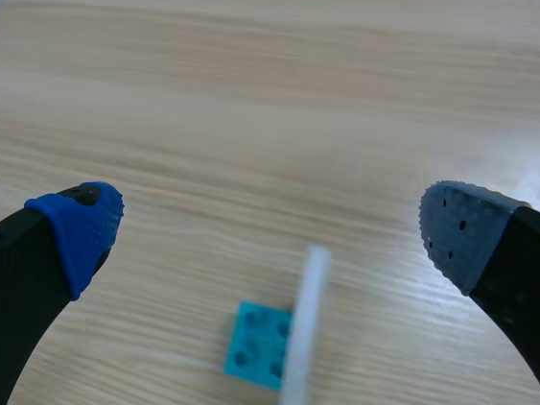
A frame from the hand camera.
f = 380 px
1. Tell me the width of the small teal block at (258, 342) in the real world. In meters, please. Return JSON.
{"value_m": 0.024}
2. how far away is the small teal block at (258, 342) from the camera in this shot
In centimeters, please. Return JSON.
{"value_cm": 16.6}
